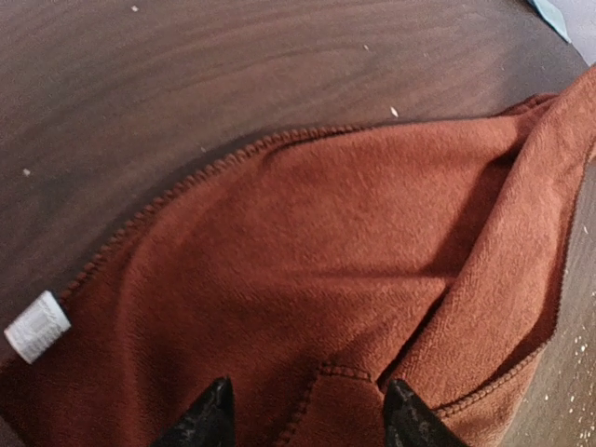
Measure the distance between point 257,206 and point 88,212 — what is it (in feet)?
0.25

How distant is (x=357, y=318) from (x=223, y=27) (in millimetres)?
176

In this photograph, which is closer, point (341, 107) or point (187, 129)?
point (187, 129)

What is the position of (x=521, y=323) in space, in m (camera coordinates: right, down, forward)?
(0.129, 0.054, 0.153)

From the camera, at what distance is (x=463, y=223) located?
0.16 m

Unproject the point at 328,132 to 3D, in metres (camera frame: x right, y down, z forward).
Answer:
(0.011, -0.049, 0.147)

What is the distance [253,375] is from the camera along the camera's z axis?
0.375 feet

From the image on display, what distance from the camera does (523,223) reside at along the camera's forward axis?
0.539 feet

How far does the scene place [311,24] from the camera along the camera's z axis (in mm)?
172

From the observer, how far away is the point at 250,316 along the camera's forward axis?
0.12 meters

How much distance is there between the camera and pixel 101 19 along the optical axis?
13.9 cm

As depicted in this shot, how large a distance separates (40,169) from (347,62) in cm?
17.9

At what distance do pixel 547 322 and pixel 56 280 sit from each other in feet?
0.88

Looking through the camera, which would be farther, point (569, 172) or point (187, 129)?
point (569, 172)

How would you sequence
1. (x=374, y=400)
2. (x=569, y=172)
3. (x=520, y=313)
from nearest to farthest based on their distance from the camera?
(x=374, y=400), (x=520, y=313), (x=569, y=172)

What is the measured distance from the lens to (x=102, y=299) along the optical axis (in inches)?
4.20

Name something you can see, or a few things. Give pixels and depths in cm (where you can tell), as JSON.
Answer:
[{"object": "red cloth", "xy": [326, 234], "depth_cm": 13.8}, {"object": "white label", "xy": [37, 326]}]

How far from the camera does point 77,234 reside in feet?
0.36
